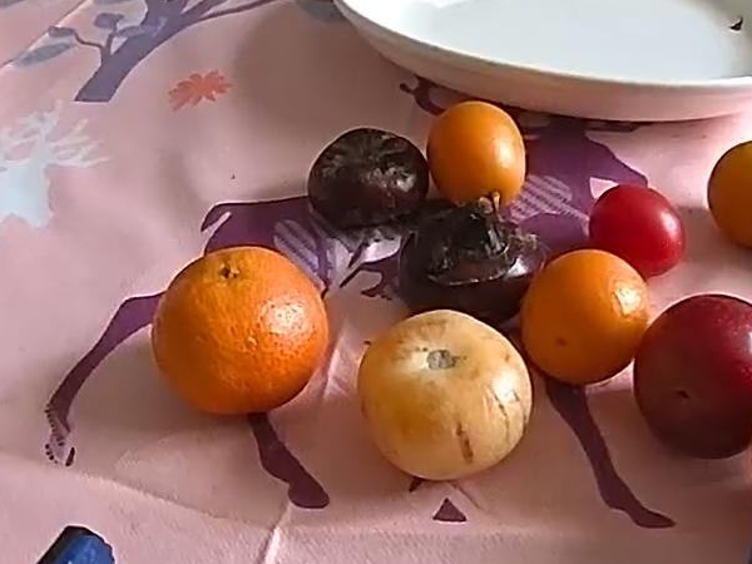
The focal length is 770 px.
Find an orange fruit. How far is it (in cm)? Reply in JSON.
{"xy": [241, 325], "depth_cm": 18.5}
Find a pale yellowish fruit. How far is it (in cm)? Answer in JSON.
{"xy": [443, 392], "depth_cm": 17.3}
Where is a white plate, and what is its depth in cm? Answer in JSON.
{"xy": [554, 14], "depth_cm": 38.8}
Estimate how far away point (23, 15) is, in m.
0.453
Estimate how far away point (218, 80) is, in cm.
35.1
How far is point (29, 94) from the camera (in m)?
0.361
